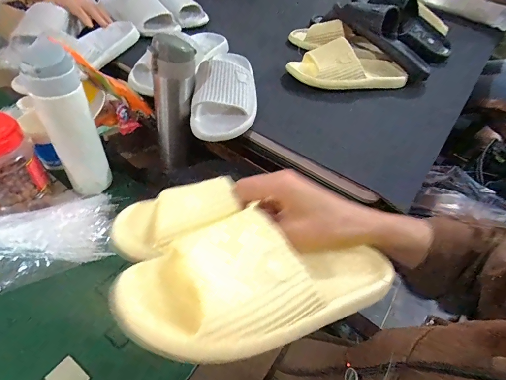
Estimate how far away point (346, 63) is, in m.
0.587
